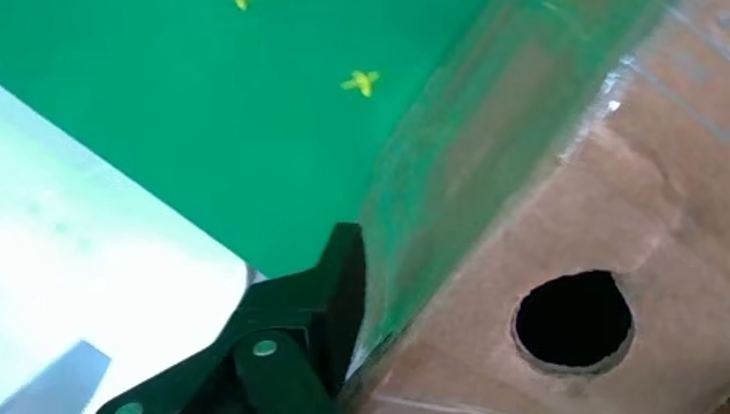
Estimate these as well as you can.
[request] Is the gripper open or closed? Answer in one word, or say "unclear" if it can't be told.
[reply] Unclear
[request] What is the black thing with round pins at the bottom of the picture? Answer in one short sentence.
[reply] It is part of the robot's gripper.
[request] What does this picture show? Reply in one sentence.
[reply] A close view from a gripper's camera shows a black gripper part beside brown cardboard with a round hole, with a green surface bearing small yellow marks and a bright white area to the left.
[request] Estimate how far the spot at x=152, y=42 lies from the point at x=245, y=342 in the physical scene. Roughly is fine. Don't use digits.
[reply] Twenty-seven centimetres.
